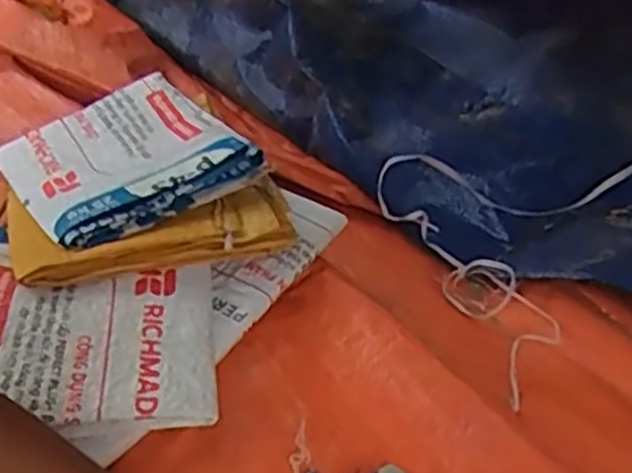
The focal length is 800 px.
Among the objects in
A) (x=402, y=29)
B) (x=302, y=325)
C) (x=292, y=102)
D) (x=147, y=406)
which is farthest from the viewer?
(x=402, y=29)

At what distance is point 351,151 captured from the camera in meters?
0.934

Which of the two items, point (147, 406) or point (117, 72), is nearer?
point (147, 406)

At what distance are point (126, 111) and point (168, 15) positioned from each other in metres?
0.315

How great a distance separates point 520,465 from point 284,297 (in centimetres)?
28.7

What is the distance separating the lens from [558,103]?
96.5 cm

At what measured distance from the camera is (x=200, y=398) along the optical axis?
64.9cm

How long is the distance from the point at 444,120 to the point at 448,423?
43.1cm

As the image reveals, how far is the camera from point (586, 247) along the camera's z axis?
83.2 centimetres

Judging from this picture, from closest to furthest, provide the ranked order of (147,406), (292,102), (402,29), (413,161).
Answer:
(147,406) < (413,161) < (292,102) < (402,29)

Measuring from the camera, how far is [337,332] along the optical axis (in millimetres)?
746

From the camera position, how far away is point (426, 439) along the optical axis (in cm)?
65.6

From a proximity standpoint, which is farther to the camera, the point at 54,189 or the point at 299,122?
the point at 299,122

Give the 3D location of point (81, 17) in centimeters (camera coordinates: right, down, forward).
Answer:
(-33.9, -31.6, 116.4)

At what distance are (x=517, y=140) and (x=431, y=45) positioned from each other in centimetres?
22.4

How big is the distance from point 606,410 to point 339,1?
24.19 inches

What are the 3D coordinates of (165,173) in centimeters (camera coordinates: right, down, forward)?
(-14.5, -6.1, 77.8)

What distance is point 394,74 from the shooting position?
102.1 cm

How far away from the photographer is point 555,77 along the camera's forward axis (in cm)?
98.1

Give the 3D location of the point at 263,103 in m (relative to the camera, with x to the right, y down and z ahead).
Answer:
(-0.068, -0.174, 1.048)

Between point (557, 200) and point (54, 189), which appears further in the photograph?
point (557, 200)

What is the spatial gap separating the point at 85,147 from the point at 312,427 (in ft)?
1.325

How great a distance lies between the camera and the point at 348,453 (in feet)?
2.167
